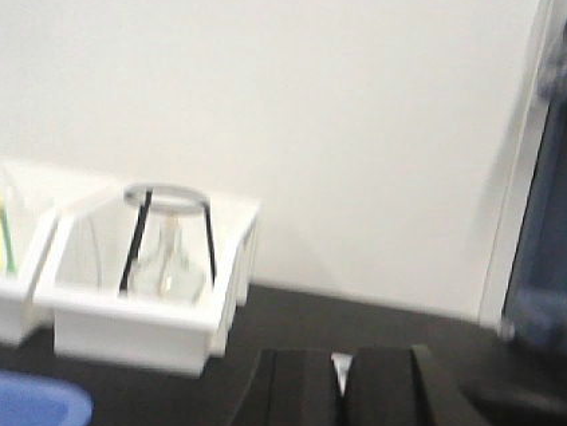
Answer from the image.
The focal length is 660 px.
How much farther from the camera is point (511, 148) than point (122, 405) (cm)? 25.4 cm
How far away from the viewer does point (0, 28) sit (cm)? 82.3 cm
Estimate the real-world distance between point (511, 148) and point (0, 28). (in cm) 62.0 cm
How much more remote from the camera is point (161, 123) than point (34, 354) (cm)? 23.4 cm
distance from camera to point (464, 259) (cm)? 81.6 cm
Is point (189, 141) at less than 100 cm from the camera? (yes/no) Yes
